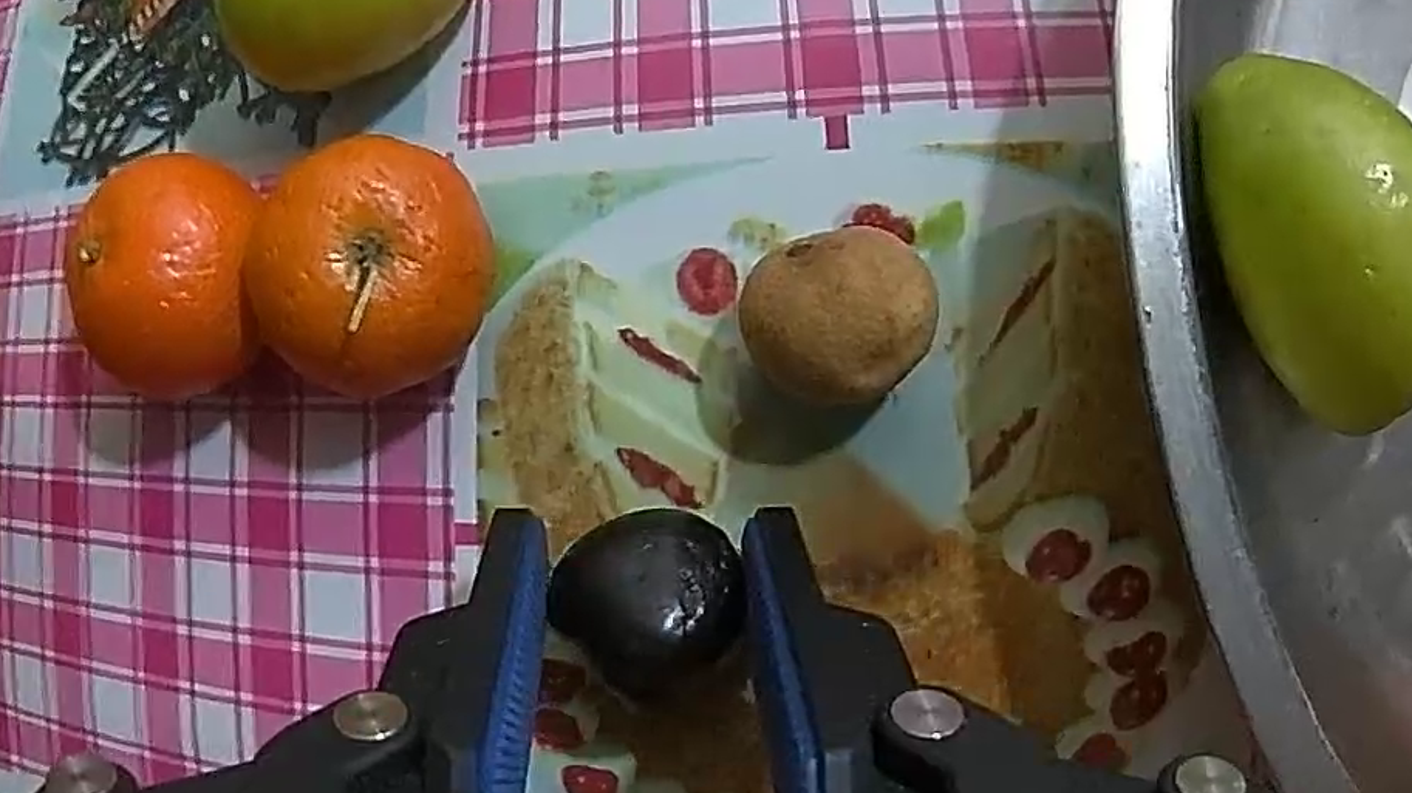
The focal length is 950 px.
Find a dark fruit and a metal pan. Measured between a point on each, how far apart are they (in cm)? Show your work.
Dark fruit: pixel (650, 606), depth ≈ 11.3 cm
Metal pan: pixel (1156, 192), depth ≈ 9.9 cm
Gap in the image plane ≈ 7.8 cm
Depth gap = 11.3 − 9.9 = 1.4 cm
Straight-line distance = √(gap in the image plane² + depth gap²) = √(7.8² + 1.4²) = 7.9 cm
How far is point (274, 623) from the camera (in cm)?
14.9
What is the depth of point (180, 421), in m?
0.16
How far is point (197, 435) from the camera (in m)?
0.16
